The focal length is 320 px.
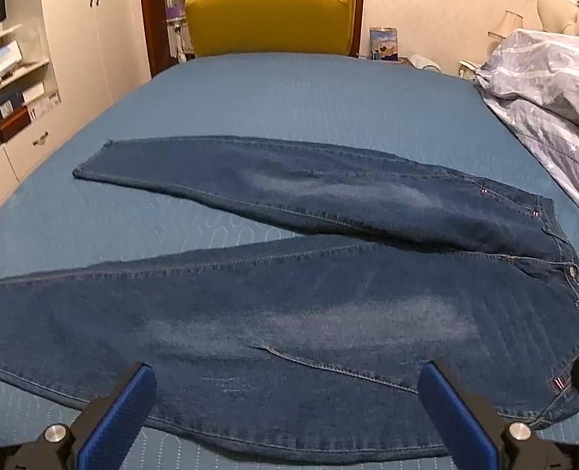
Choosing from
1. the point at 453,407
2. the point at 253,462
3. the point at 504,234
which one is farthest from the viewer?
the point at 504,234

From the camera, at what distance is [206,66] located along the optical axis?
1.204 metres

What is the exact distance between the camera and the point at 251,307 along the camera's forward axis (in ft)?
1.054

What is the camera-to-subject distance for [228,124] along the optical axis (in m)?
0.685

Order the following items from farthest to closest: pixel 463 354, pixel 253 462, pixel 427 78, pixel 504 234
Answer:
pixel 427 78, pixel 504 234, pixel 463 354, pixel 253 462

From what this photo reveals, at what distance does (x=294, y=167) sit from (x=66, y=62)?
1.800 m

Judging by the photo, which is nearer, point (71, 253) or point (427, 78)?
point (71, 253)

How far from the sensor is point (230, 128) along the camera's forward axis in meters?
0.667

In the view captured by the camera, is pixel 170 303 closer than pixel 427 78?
Yes

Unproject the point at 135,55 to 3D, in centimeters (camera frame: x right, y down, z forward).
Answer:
(-115.9, -142.4, 198.2)

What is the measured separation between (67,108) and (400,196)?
6.234ft

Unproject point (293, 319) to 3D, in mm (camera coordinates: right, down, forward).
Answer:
(4, 84, 311)

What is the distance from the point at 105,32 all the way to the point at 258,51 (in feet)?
3.826

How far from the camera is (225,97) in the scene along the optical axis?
2.754ft

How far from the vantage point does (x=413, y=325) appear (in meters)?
0.305

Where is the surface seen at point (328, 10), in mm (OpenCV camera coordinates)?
(181, -1081, 1238)

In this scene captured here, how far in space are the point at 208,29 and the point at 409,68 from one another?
39.19 inches

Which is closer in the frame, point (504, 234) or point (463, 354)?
point (463, 354)

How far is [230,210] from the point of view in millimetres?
442

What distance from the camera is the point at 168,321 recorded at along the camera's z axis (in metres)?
0.305

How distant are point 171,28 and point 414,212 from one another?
2748 mm

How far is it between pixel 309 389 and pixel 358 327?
8.3 centimetres

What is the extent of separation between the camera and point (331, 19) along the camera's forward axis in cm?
128.5
